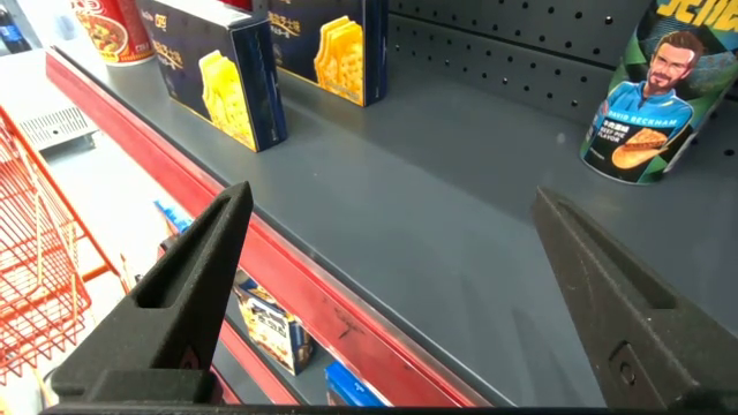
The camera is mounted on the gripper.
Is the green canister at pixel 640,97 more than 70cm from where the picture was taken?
No

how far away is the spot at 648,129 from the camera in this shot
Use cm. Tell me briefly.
The depth is 28.7cm.

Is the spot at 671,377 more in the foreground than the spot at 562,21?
Yes

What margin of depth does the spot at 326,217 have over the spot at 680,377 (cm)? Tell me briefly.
About 22.1cm further away.

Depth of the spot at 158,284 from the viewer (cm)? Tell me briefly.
I'd say 8.6cm.

